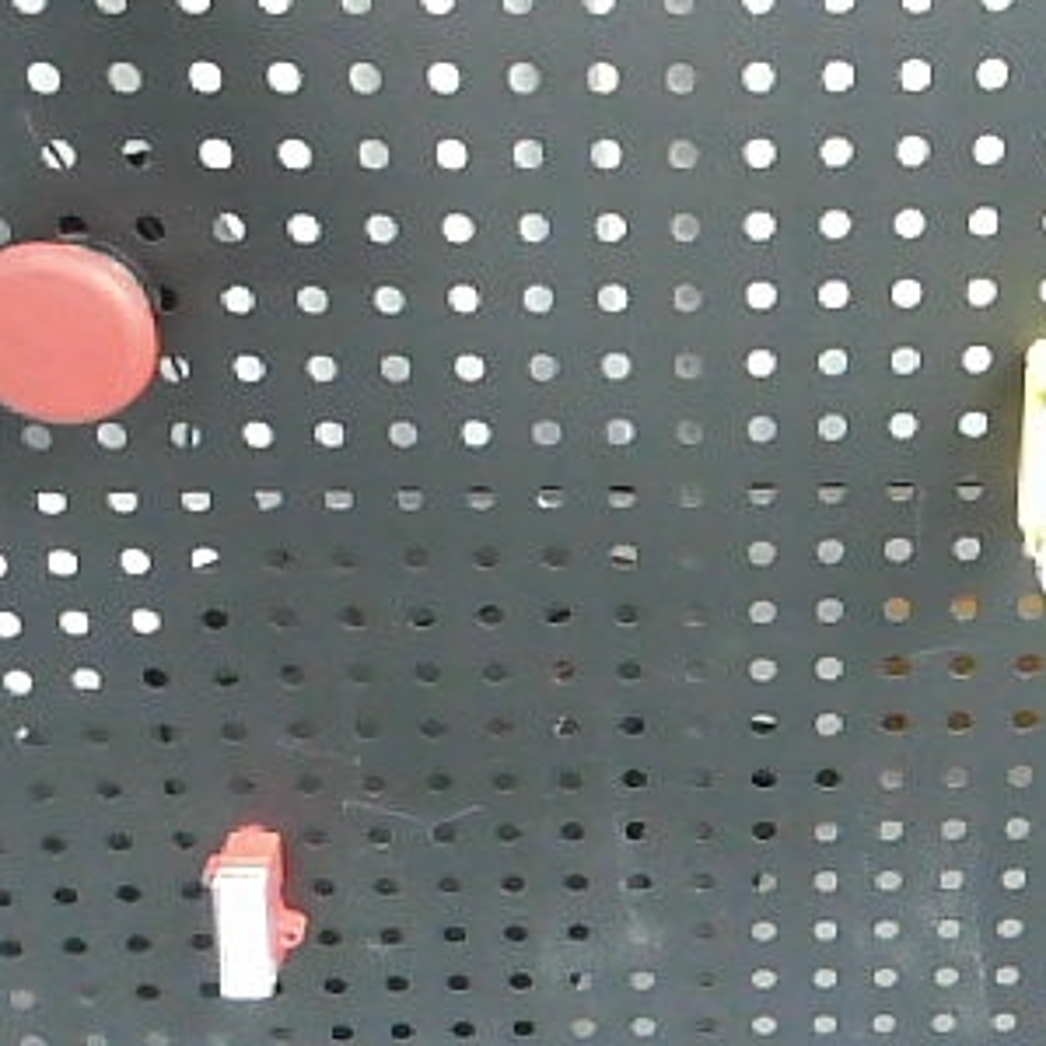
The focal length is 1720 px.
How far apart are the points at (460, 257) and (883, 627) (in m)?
0.130
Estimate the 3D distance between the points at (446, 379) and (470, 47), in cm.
7.2
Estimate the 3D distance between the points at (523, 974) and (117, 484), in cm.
16.4
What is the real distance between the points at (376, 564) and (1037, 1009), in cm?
21.0
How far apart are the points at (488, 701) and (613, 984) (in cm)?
9.2
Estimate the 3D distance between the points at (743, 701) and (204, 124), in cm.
17.7
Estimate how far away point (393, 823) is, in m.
0.427
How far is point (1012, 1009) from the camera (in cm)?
45.6
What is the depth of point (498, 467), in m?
0.384
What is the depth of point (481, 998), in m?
0.451
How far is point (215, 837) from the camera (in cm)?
42.7
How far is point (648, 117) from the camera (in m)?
0.350
